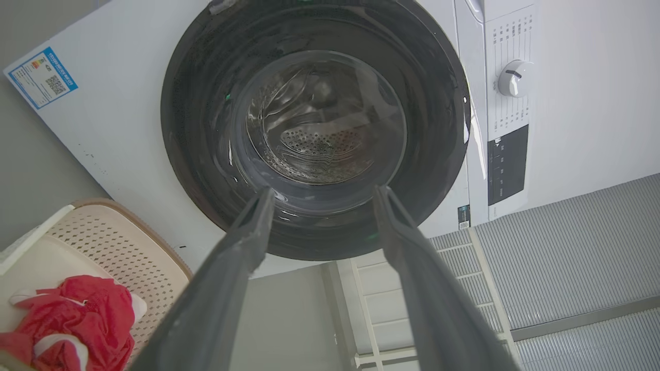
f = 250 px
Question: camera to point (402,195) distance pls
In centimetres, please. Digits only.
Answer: 46.6

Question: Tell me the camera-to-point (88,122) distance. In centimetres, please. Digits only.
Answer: 43.1

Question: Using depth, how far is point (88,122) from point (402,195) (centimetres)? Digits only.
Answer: 57.6

